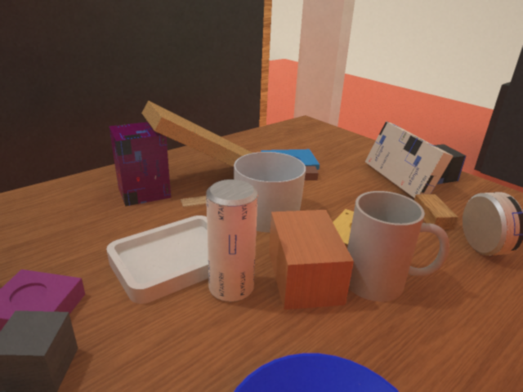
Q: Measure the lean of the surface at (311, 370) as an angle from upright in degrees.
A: 55
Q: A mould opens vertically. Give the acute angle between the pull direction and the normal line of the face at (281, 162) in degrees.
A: 89
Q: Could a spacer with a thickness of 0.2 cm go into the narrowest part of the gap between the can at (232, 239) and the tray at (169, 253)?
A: yes
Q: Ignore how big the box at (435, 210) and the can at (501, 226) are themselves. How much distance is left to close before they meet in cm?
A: 1.0
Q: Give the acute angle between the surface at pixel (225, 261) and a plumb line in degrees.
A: 0
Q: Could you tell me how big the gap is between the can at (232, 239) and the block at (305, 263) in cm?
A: 2.9
